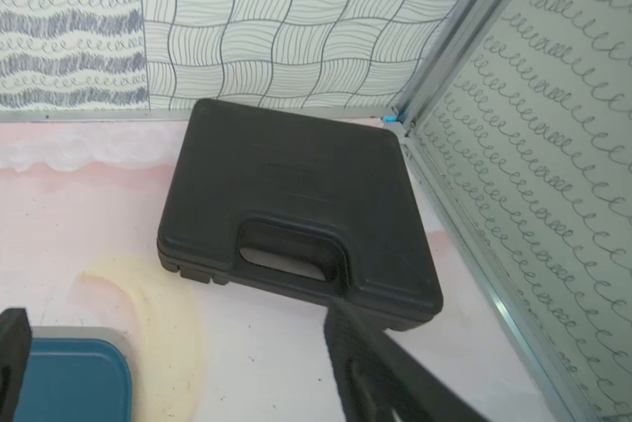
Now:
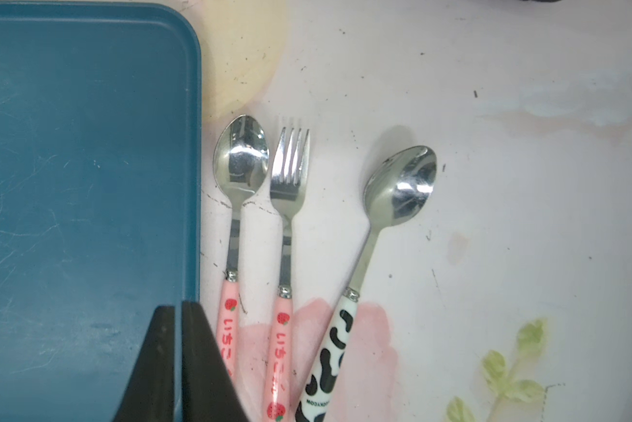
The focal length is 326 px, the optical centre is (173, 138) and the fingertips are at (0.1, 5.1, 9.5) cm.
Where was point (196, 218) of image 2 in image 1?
out of view
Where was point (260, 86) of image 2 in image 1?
[186, 419]
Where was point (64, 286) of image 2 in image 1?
out of view
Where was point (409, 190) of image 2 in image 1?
out of view
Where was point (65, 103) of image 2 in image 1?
out of view
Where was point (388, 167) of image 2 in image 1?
out of view
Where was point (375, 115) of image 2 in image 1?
out of view
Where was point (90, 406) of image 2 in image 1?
out of view
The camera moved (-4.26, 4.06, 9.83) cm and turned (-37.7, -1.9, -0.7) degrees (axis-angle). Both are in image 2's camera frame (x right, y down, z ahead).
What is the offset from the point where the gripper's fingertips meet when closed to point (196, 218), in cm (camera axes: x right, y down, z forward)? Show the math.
In image 1: out of view, so can't triangulate
Depth by eye ~ 21.1 cm
Right of the camera ~ 1.5 cm
Down from the camera ~ 4.8 cm
Offset = (right, down, depth) - fingertips = (1.5, 4.8, 21.1) - (0.1, 5.1, 9.5) = (1.4, -0.3, 11.6) cm
Is that point where the fingertips would close? no
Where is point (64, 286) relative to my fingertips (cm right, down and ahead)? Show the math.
In image 1: out of view, so can't triangulate
Depth by eye ~ 21.4 cm
Right of the camera ~ -7.2 cm
Down from the camera ~ 9.1 cm
Offset = (right, down, depth) - fingertips = (-7.2, 9.1, 21.4) - (0.1, 5.1, 9.5) = (-7.3, 4.0, 11.9) cm
Is that point where the fingertips would close? no
